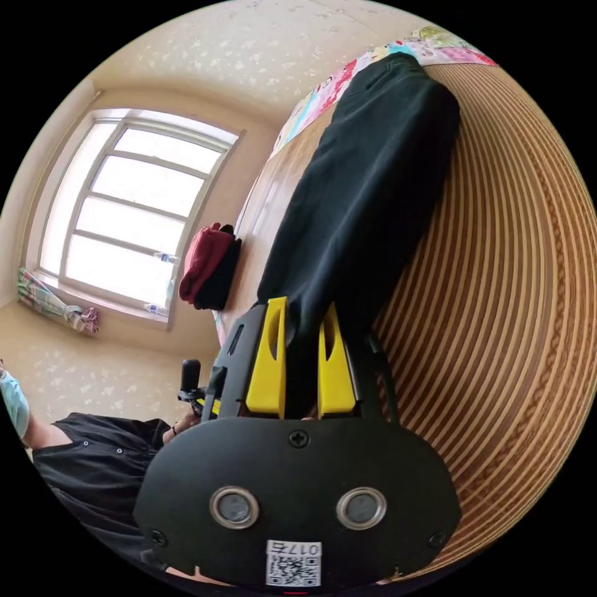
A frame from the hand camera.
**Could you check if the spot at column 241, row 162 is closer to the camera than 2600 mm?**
Yes.

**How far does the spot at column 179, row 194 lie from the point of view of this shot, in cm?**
Approx. 124.4 cm.

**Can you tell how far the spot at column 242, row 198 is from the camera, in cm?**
Approx. 134.2 cm.

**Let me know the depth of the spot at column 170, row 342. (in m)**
Approx. 1.415 m.

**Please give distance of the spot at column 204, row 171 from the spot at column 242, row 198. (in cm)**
Approx. 57.8 cm.

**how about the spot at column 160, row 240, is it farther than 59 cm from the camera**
Yes.

